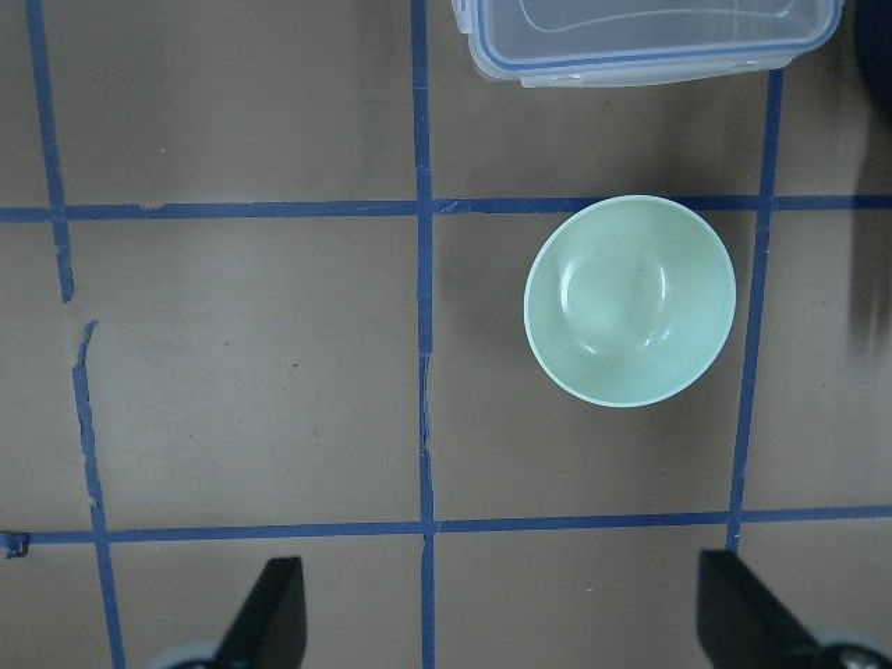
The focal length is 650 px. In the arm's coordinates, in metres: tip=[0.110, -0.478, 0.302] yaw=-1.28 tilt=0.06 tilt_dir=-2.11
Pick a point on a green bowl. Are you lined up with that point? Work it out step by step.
Green bowl: pixel (630, 296)
Where the gripper would land: (449, 349)
Offset right in the picture ≈ 0.128 m
Offset up in the picture ≈ 0.036 m
Picture right, in the arm's axes = (cos(yaw), sin(yaw)) = (cos(-1.28), sin(-1.28)) = (0.287, -0.958)
Picture up, in the arm's axes = (-sin(yaw), cos(yaw)) = (0.958, 0.287)
Move = offset right * picture right + offset up * picture up = 0.128 * (0.287, -0.958) + 0.036 * (0.958, 0.287) = (0.071, -0.112) m
Goal = tip + move = (0.110, -0.478) + (0.071, -0.112) = (0.181, -0.590) m
Length of the move = sqrt(0.071^2 + (-0.112)^2) = 0.133 m
Lined up (within 0.02 m)? 0.133 >= 0.02, so no
